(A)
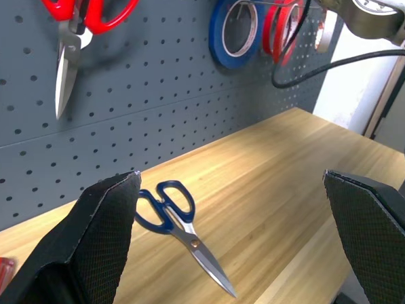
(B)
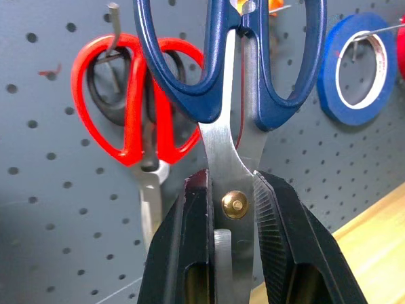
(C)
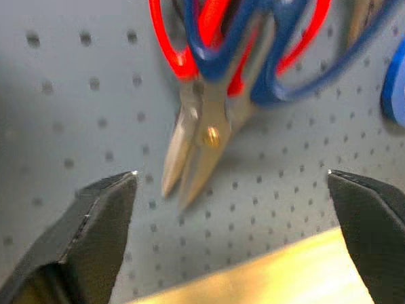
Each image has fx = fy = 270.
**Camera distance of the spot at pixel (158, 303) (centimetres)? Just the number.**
25.8

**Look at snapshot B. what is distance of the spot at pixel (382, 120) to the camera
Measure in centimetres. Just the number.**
34.0

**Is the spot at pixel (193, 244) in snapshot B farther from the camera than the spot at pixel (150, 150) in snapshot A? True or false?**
False.

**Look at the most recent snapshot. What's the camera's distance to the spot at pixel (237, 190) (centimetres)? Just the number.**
24.3

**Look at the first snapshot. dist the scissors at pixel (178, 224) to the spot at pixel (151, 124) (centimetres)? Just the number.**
14.6

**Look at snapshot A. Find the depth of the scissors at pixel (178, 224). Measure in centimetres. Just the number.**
33.5

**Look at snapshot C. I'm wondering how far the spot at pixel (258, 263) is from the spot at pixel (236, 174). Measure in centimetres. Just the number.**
12.9

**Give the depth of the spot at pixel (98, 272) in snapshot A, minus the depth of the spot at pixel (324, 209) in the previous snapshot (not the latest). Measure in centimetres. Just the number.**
-27.4

